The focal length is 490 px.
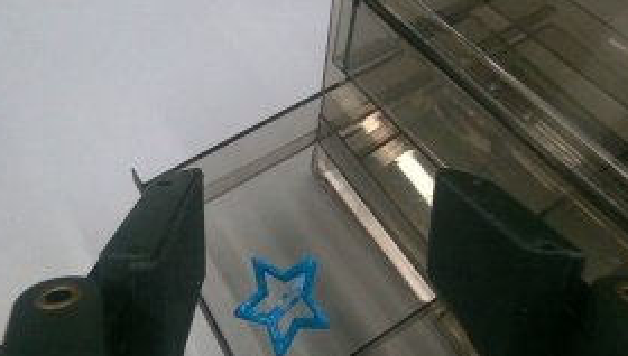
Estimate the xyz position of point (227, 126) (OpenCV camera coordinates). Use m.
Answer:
(-0.043, -0.026, 0.238)

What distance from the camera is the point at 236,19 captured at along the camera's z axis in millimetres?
282

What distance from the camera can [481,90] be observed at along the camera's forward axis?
0.118m

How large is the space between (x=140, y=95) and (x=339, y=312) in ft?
0.483

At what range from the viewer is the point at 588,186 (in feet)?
0.351

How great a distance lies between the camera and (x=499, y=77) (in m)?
0.120

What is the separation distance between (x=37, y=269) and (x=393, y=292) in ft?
0.476

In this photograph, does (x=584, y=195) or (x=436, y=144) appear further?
(x=436, y=144)

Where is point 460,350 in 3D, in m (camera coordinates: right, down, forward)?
(0.054, 0.065, 0.188)

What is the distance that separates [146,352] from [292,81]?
20.6 cm

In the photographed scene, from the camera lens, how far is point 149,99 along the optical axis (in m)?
0.243

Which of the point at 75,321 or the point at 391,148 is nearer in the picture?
the point at 75,321

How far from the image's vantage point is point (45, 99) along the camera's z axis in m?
0.237

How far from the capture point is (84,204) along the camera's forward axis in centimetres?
20.7

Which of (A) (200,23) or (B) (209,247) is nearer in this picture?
(B) (209,247)

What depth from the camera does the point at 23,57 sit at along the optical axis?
9.91 inches
